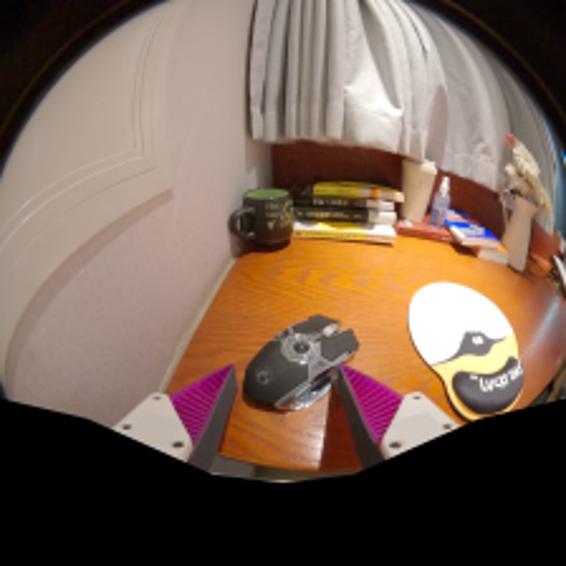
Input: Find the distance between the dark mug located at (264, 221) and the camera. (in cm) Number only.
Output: 35.1
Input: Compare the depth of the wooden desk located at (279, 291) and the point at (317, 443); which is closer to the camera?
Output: point at (317, 443)
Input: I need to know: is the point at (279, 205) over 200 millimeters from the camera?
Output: yes
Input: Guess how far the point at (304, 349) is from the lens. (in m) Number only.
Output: 0.179
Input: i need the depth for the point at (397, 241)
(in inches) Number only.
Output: 17.0
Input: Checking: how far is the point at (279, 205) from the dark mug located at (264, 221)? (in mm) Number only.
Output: 35
